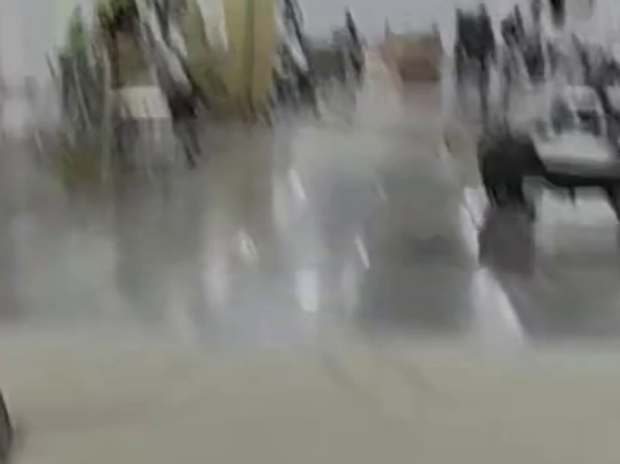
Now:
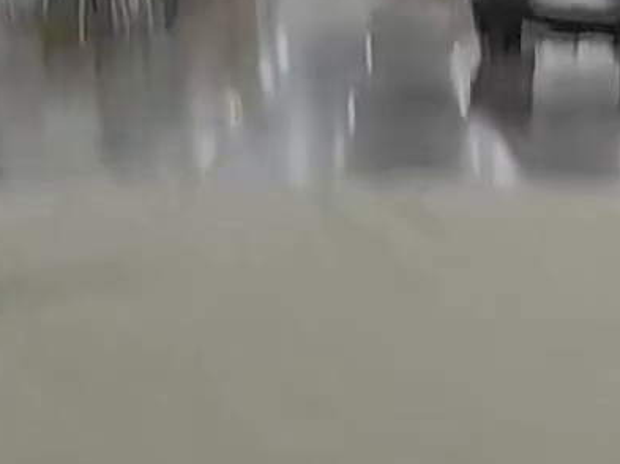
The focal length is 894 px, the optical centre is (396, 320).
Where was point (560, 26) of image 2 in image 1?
[561, 179]
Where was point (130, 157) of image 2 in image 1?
[145, 287]
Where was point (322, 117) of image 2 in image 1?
[333, 257]
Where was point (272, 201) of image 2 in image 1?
[281, 354]
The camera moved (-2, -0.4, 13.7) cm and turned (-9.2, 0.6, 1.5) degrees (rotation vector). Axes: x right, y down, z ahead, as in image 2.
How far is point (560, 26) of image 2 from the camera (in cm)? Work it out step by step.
Match in image 1: (561, 179)
Lens distortion: too large to triangulate
Depth ~ 369.9 cm
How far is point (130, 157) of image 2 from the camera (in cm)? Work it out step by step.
Match in image 1: (145, 287)
Lens distortion: too large to triangulate
Depth ~ 287.3 cm
